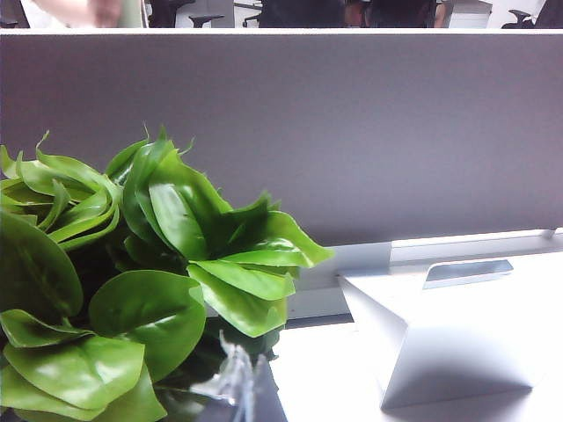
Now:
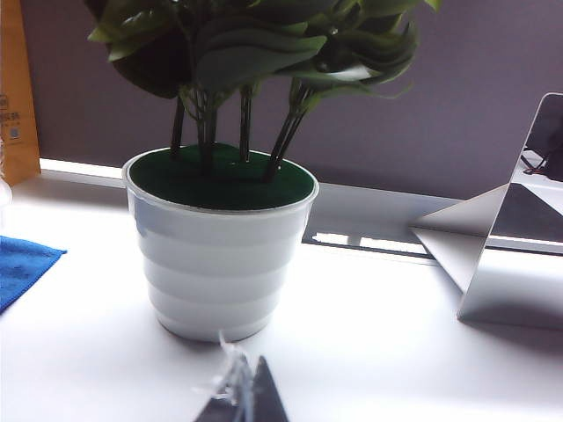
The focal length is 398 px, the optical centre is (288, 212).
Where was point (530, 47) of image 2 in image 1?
[432, 98]
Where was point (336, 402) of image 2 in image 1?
out of view
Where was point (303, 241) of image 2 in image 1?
hidden
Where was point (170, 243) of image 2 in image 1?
out of view
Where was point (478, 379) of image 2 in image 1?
out of view
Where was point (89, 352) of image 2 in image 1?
out of view
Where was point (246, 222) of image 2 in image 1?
out of view
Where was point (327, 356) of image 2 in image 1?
out of view
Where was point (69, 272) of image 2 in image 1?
out of view
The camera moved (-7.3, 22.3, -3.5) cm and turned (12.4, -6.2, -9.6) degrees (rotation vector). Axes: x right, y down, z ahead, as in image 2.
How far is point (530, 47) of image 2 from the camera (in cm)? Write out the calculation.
Match in image 1: (432, 98)
Lens distortion: small
Without the rotation = (432, 98) rotated by (-12.4, 6.2, 9.6) degrees = (488, 213)
Parallax in y = 213 - 47 = 166 px
Pixels from centre = 213 - 212 = 1 px
Depth = (focal length · move down - pixels from centre · move ahead) / parallax = (398 · 22.3 - 1 · (-3.5)) / 166 = (8875.4 - (-3.5)) / 166 = 8878.9 / 166 = 53.5 cm
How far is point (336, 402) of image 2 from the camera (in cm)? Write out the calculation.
Match in image 1: out of view, so can't triangulate
Depth ≈ 30.0 cm
